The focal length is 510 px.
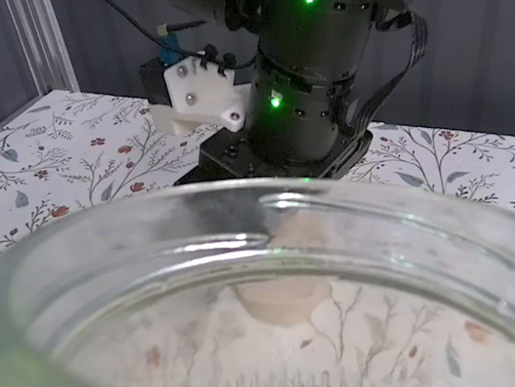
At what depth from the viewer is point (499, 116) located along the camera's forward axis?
0.569 m

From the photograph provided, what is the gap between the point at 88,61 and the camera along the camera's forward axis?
2.424 feet

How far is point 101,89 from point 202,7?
544 millimetres

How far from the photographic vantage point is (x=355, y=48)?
0.253 m

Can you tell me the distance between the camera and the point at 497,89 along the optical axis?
1.811ft

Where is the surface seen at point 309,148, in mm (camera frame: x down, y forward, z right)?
(-23, 283, 30)

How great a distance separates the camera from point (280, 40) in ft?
0.815

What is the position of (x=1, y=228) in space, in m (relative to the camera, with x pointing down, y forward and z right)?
(0.031, 0.493, -0.234)

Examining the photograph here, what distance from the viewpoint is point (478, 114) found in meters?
0.576

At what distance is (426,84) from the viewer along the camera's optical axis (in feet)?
1.897

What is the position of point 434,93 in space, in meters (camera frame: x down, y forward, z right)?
(-0.107, 0.581, 0.205)

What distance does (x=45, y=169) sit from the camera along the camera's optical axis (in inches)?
22.40

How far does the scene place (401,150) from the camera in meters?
0.531
